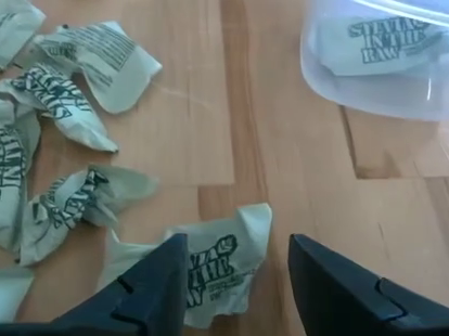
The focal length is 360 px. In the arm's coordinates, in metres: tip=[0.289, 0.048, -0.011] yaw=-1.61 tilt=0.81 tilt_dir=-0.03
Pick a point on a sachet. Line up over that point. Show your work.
Sachet: pixel (220, 266)
Where the gripper would land: (247, 253)
Offset right in the picture ≈ -0.008 m
Offset up in the picture ≈ -0.004 m
Picture right, in the arm's axes = (cos(yaw), sin(yaw)) = (cos(-1.61), sin(-1.61)) = (-0.039, -0.999)
Picture up, in the arm's axes = (-sin(yaw), cos(yaw)) = (0.999, -0.039)
Move = offset right × picture right + offset up × picture up = -0.008 × (-0.039, -0.999) + (-0.004) × (0.999, -0.039) = (-0.004, 0.008) m
New position = tip + move = (0.289, 0.048) + (-0.004, 0.008) = (0.285, 0.056) m
Length of the move = √((-0.004)² + 0.008²) = 0.009 m
Lined up to begin with (within 0.02 m)? 0.009 < 0.02, so yes
